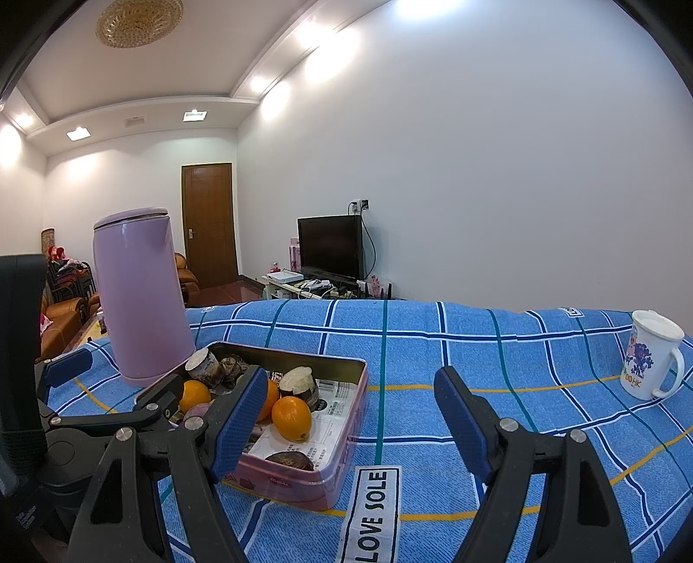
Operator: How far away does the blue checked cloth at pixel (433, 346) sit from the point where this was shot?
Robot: 32.6 cm
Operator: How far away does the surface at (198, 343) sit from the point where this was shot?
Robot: 39.1 cm
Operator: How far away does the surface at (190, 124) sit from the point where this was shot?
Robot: 302.7 cm
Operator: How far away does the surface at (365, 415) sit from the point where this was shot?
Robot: 24.9 cm
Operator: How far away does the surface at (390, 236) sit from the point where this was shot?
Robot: 171.3 cm
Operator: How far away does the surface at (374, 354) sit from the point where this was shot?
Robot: 32.7 cm
